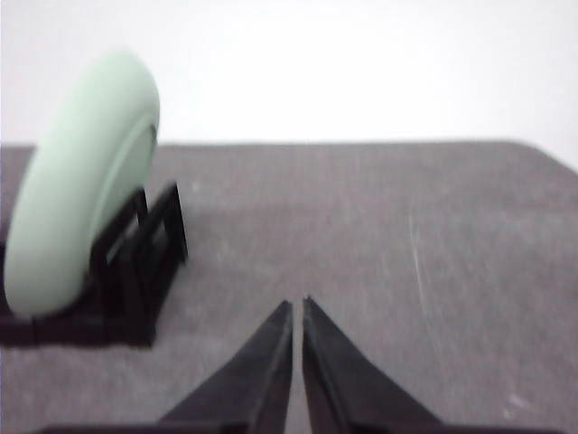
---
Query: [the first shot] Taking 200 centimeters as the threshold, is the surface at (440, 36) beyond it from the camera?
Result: nope
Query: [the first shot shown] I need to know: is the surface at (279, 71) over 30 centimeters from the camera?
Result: yep
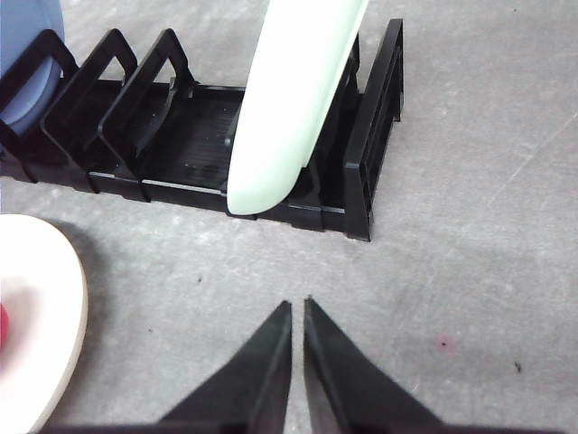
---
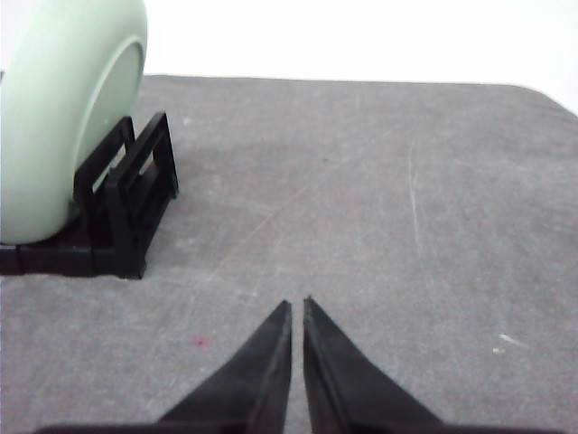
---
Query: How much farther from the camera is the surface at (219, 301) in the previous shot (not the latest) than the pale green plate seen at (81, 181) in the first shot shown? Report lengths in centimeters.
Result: 3.8 centimeters
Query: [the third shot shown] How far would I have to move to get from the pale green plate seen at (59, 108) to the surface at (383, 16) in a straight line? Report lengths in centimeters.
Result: 55.2 centimeters
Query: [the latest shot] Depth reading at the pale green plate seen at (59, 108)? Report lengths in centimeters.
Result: 21.2 centimeters
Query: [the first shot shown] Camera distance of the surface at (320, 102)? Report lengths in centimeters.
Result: 68.7 centimeters
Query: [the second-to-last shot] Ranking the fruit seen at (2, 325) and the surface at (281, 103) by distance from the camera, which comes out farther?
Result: the fruit seen at (2, 325)
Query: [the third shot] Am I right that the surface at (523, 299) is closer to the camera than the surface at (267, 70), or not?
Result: yep
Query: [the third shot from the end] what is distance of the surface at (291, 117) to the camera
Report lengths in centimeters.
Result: 70.0 centimeters
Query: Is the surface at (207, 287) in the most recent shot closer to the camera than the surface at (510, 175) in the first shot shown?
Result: yep
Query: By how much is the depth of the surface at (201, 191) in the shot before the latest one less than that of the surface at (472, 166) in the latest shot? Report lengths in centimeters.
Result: 16.2 centimeters
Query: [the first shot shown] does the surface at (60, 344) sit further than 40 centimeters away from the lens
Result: nope
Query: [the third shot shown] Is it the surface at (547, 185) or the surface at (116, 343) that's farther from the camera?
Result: the surface at (547, 185)
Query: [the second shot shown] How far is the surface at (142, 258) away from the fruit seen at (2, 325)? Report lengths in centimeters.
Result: 9.4 centimeters
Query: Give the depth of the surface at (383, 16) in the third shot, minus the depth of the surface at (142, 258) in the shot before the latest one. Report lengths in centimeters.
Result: 33.2 centimeters
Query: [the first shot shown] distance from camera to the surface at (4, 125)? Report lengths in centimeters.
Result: 69.5 centimeters
